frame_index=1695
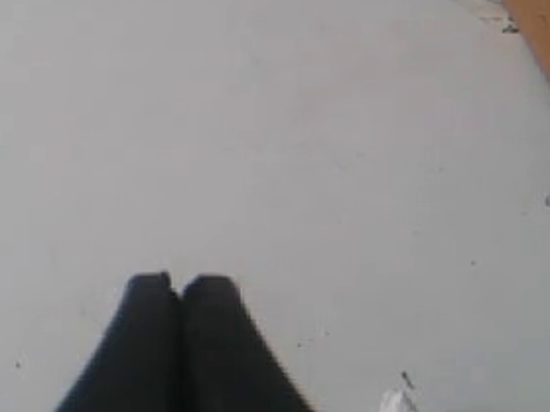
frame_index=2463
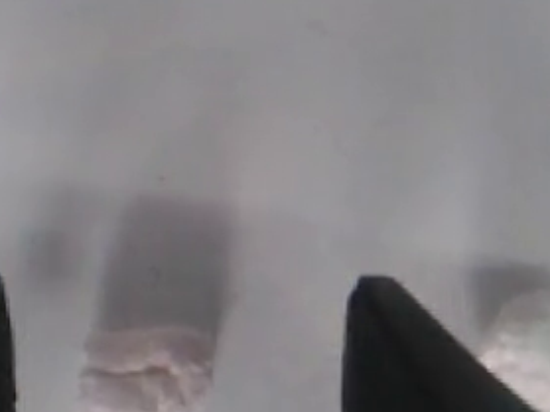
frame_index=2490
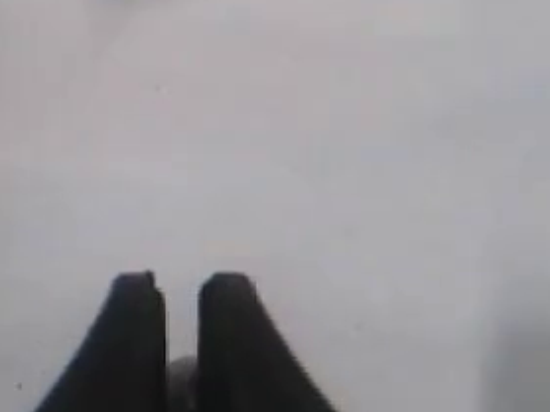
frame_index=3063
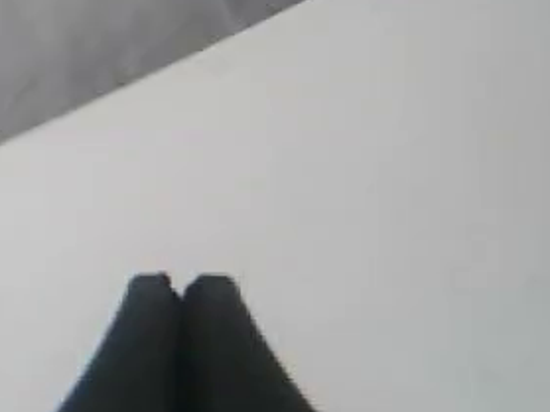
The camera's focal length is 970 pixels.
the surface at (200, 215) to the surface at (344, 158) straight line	8.8cm
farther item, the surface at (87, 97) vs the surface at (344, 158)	the surface at (87, 97)
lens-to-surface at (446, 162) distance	53.7cm
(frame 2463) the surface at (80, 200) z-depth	15.1cm
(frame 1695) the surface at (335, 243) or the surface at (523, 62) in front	the surface at (335, 243)
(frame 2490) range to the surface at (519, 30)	23.5cm
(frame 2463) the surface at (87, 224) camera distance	15.0cm
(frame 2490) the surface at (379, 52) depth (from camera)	23.2cm
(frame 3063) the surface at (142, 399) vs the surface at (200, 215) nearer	the surface at (142, 399)
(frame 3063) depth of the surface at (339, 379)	49.6cm
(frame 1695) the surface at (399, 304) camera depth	36.4cm
